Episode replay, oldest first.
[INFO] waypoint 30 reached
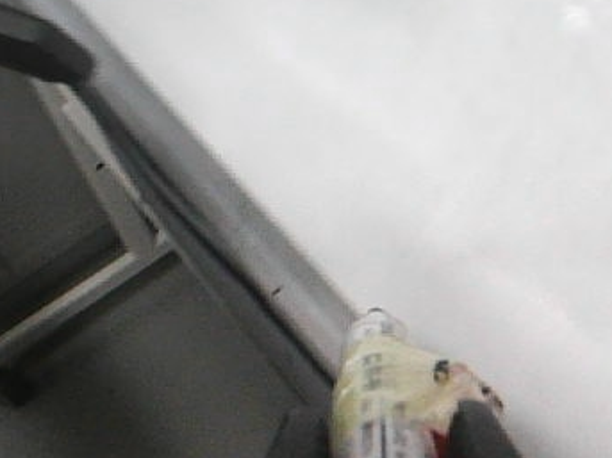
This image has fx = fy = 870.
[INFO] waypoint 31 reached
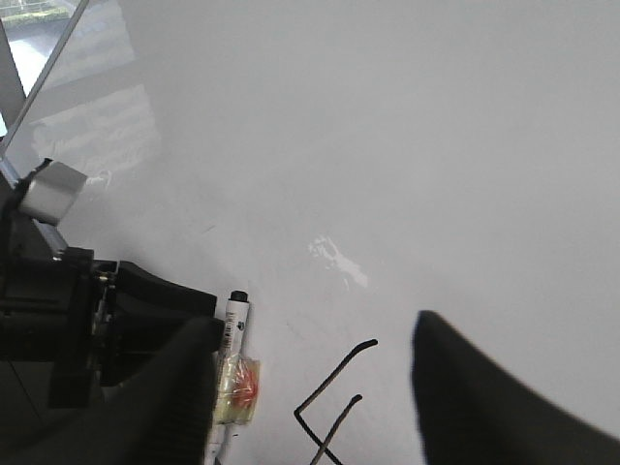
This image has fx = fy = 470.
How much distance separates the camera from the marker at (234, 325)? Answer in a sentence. From the viewpoint of this photo, the marker at (234, 325) is 357 mm away.
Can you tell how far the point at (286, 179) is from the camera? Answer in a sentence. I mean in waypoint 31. Relative to the camera, the point at (286, 179) sits at a depth of 395 mm.
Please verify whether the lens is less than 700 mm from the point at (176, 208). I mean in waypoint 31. Yes.
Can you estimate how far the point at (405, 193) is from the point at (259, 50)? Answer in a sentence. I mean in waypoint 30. The straight-line distance between the point at (259, 50) and the point at (405, 193) is 79 mm.
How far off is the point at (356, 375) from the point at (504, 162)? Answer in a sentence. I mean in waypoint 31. The point at (356, 375) lies at a distance from the point at (504, 162) of about 168 mm.
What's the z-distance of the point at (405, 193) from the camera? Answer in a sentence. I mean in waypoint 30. The estimated depth of the point at (405, 193) from the camera is 267 mm.
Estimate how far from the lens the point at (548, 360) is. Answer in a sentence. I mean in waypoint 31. The camera sees the point at (548, 360) at a depth of 262 mm.
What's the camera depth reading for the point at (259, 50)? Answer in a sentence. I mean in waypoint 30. The point at (259, 50) lies at roughly 306 mm from the camera.
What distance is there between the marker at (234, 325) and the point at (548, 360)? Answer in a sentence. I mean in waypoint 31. distance from the marker at (234, 325) to the point at (548, 360) is roughly 211 mm
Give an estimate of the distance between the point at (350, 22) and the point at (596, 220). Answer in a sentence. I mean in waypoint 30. The straight-line distance between the point at (350, 22) and the point at (596, 220) is 103 mm.
